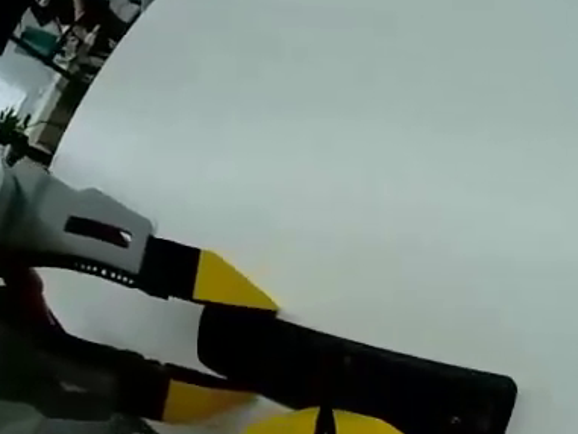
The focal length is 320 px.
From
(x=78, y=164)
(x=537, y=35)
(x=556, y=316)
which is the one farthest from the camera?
(x=78, y=164)

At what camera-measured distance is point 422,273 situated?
0.420ft

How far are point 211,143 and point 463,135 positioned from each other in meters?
0.18

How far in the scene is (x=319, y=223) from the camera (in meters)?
0.16

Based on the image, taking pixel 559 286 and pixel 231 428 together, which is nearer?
pixel 559 286

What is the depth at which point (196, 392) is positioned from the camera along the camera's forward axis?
0.12 meters

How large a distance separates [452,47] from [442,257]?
134 mm

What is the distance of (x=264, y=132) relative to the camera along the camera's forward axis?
0.21 meters

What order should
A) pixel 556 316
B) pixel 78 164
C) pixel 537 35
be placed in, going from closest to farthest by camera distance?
pixel 556 316
pixel 537 35
pixel 78 164

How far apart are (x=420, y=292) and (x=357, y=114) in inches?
4.20

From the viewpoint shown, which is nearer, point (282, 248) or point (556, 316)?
point (556, 316)

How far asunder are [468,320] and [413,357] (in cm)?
2.7

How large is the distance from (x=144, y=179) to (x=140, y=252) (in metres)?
0.18

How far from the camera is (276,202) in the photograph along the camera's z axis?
7.20 inches

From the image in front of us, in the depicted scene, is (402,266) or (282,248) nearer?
(402,266)

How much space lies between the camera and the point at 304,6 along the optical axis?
25.6 cm

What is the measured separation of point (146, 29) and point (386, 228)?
0.67 metres

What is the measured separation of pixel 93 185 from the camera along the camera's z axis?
1.171ft

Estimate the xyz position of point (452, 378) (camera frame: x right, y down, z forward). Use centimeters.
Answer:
(6.1, 6.0, 9.8)

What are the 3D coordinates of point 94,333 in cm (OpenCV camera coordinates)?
(-18.9, 10.2, 25.1)

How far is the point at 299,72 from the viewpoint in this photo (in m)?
0.22

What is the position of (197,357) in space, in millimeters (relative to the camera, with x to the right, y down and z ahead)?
(-52, 76, 160)

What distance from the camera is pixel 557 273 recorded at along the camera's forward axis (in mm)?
96
